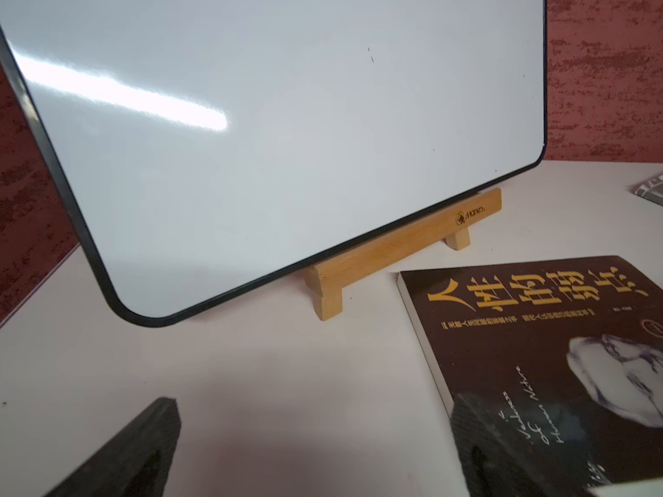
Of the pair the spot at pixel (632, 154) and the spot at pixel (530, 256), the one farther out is the spot at pixel (632, 154).
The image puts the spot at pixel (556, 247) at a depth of 31 centimetres.
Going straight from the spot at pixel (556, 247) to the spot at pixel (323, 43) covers 29 centimetres.
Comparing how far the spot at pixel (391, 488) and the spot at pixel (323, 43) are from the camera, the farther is the spot at pixel (323, 43).
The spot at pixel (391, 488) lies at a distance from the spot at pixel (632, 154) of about 60 centimetres.
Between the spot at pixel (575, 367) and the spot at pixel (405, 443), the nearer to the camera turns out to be the spot at pixel (405, 443).
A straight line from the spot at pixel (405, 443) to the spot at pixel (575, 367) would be 12 centimetres long.
